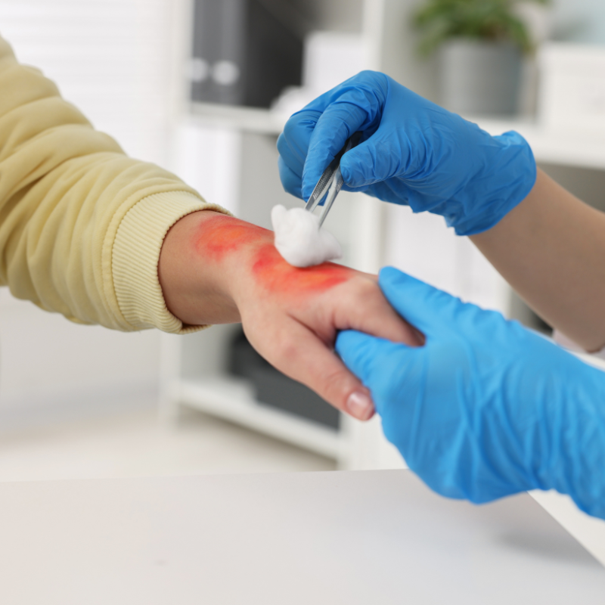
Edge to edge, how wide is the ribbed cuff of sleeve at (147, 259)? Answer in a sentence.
From the image, the width of the ribbed cuff of sleeve at (147, 259) is estimated at 9.3 centimeters.
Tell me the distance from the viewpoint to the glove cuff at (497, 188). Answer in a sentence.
The glove cuff at (497, 188) has a depth from the camera of 81.4 centimeters.
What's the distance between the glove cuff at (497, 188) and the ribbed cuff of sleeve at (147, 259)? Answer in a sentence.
A string stretched from the glove cuff at (497, 188) to the ribbed cuff of sleeve at (147, 259) would measure 26.0 centimeters.
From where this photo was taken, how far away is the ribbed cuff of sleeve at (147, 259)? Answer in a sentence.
From where the picture was taken, the ribbed cuff of sleeve at (147, 259) is about 74.8 centimeters away.
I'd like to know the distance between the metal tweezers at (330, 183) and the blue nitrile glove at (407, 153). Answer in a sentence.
The 3D distance between the metal tweezers at (330, 183) and the blue nitrile glove at (407, 153) comes to 6.8 centimeters.
